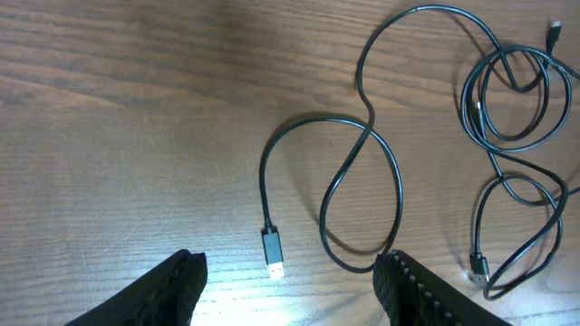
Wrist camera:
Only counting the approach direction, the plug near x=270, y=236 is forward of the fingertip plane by thirteen centimetres.
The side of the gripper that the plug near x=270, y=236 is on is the left.
